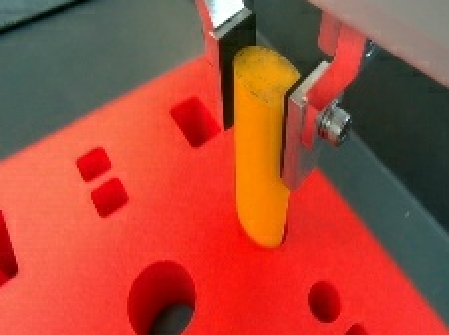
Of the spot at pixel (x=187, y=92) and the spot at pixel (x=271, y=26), the spot at pixel (x=187, y=92) is higher.
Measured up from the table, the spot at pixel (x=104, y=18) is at 0 inches.
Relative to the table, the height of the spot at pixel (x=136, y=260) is 2 inches.
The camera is 8 inches above the table.
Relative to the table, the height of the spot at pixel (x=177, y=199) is 2 inches.
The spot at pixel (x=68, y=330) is 2 inches above the table.
